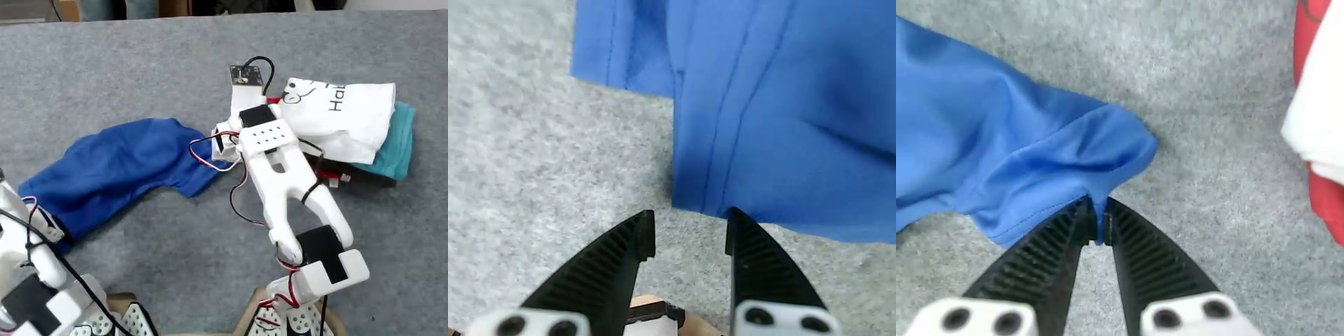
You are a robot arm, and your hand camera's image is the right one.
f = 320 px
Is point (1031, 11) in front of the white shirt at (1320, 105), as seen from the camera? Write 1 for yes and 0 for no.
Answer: 0
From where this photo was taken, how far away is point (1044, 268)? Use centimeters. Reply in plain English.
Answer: Along the camera's viewing axis, point (1044, 268) is 9.3 cm out.
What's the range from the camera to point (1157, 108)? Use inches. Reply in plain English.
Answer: Point (1157, 108) sits 6.4 in from the camera.
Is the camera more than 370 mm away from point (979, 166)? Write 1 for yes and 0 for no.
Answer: 0
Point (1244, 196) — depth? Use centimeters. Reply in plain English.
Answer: From where the picture was taken, point (1244, 196) is about 16.8 cm away.
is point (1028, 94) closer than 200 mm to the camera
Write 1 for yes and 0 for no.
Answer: 1
